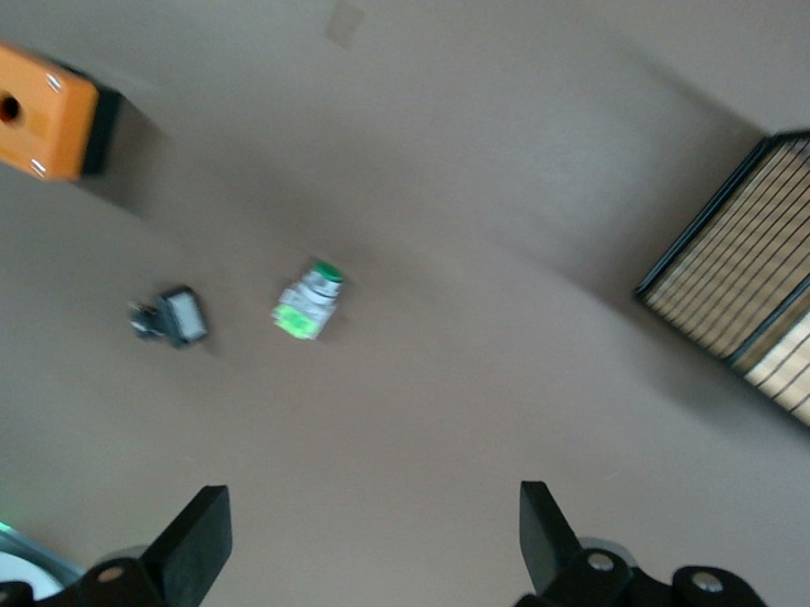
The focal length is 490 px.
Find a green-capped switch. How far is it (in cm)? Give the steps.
Location: (308, 301)
Edges: (287, 333), (332, 265)
Apparent size = sqrt((332 - 287)^2 + (333 - 265)^2) = 82 px
Actual size: about 7.0 cm
Distance from the camera = focal length * actual size / apparent size = 490 * 7.0 / 82 = 41.8 cm
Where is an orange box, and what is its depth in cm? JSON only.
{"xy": [41, 111], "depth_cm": 35.4}
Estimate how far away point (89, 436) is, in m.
0.509
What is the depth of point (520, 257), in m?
0.413
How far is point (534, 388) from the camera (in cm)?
44.6
